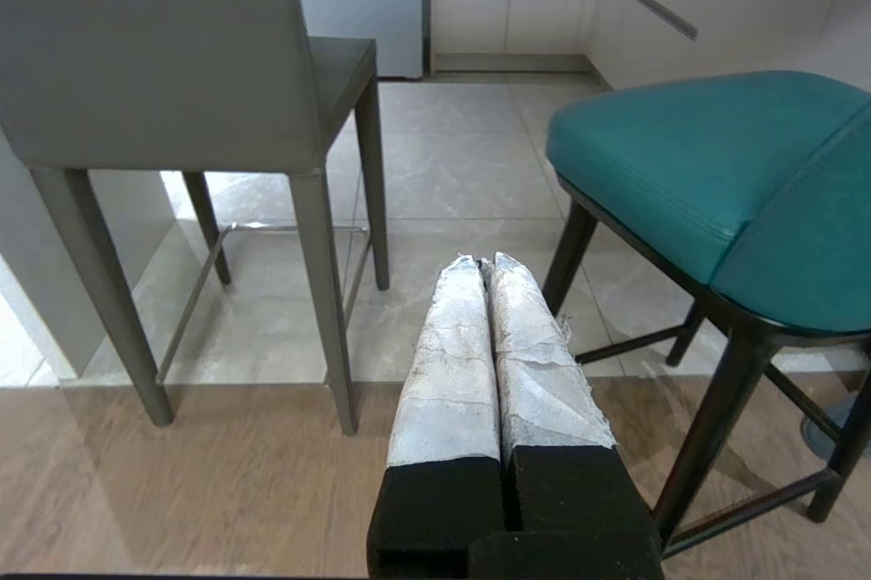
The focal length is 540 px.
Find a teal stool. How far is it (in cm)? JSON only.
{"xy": [828, 220], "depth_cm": 37.5}
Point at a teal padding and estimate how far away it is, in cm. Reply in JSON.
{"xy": [678, 151], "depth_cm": 53.4}
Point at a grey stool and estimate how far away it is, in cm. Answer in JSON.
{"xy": [186, 85], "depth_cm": 58.4}
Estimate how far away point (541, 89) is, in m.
2.375
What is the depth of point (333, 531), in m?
0.886
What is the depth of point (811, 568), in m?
0.859
